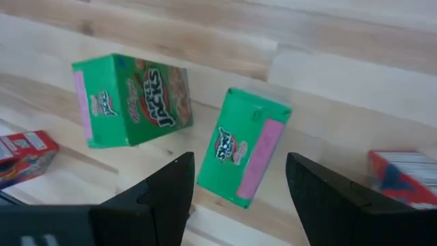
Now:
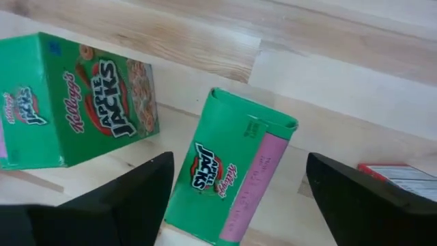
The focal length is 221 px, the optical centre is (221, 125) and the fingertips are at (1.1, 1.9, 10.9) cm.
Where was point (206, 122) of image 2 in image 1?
[225, 112]
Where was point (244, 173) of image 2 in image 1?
[252, 147]
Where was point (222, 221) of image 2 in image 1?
[237, 183]
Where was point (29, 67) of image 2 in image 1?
[107, 77]
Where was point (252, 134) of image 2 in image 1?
[257, 119]
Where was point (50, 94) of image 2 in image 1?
[119, 95]
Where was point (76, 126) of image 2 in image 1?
[135, 118]
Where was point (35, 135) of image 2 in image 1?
[110, 124]
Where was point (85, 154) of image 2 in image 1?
[141, 137]
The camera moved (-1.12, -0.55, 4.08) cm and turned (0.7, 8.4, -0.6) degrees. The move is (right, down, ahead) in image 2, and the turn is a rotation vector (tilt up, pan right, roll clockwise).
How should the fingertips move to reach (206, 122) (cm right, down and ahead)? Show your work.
Same point in image 1: (225, 112)
Lens distortion: small
Corrected for the turn = (225, 112) rotated by (-0.7, -8.4, 0.6) degrees = (193, 114)
Disparity in x = 193 - 206 = -13 px
Pixels from centre = 193 - 221 = -28 px
Depth = (focal length * move right - pixels from centre * move ahead) / disparity = (221 * (-1.12) - (-28) * 4.08) / (-13) = (-247.52 - (-114.24)) / (-13) = -133.28 / (-13) = 10.3 cm
Right of the camera = (x - centre x) * depth / focal length = (206 - 221) * 10.3 / 221 = -0.7 cm
Down from the camera = (y - centre y) * depth / focal length = (122 - 125) * 10.3 / 221 = -0.1 cm
From the fingertips = (right, down, depth) - fingertips = (-0.7, -0.1, 10.3) - (1.1, 1.9, 10.9) = (-1.8, -2.0, -0.6) cm
Between the fingers? no
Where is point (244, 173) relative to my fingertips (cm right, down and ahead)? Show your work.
Same point in image 1: (252, 147)
Lens distortion: small
Corrected for the turn = (252, 147) rotated by (-0.7, -8.4, 0.6) degrees = (219, 150)
Disparity in x = 219 - 244 = -25 px
Pixels from centre = 219 - 221 = -2 px
Depth = (focal length * move right - pixels from centre * move ahead) / disparity = (221 * (-1.12) - (-2) * 4.08) / (-25) = (-247.52 - (-8.16)) / (-25) = -239.36 / (-25) = 9.6 cm
Right of the camera = (x - centre x) * depth / focal length = (244 - 221) * 9.6 / 221 = 1.0 cm
Down from the camera = (y - centre y) * depth / focal length = (173 - 125) * 9.6 / 221 = 2.1 cm
From the fingertips = (right, down, depth) - fingertips = (1.0, 2.1, 9.6) - (1.1, 1.9, 10.9) = (-0.1, 0.2, -1.3) cm
Between the fingers? yes
